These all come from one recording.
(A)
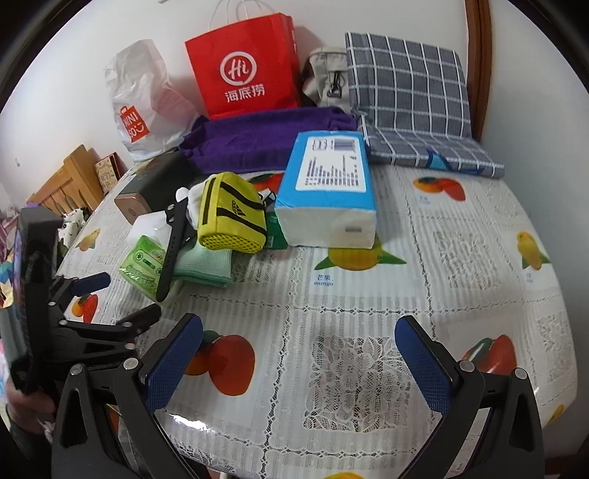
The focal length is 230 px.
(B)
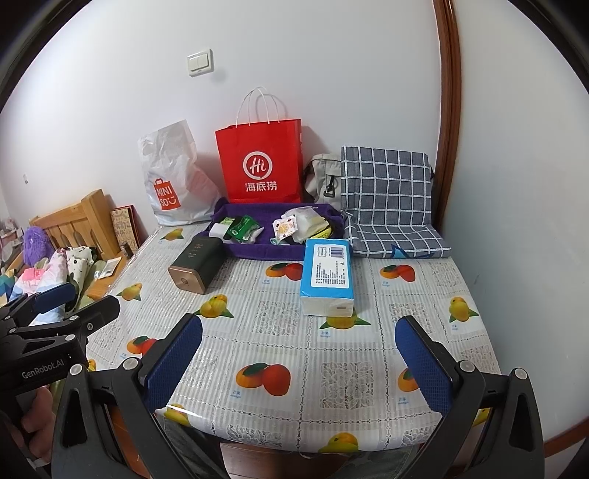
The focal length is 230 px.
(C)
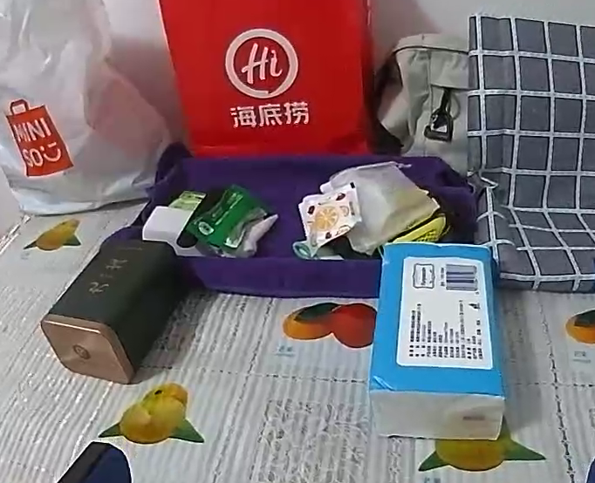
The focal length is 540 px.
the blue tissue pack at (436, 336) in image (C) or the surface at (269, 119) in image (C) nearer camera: the blue tissue pack at (436, 336) in image (C)
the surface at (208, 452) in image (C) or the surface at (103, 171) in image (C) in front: the surface at (208, 452) in image (C)
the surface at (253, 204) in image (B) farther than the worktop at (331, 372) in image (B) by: 36.6 cm
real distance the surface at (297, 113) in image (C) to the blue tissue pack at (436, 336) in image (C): 36.3 cm
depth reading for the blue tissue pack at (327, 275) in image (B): 39.4 cm
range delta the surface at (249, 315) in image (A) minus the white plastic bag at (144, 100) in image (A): -14.5 cm
